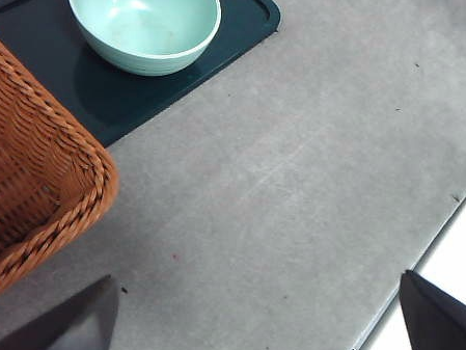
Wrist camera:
[request] left or right for the basket @ 16,162
Answer in JSON.
[reply] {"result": "left"}
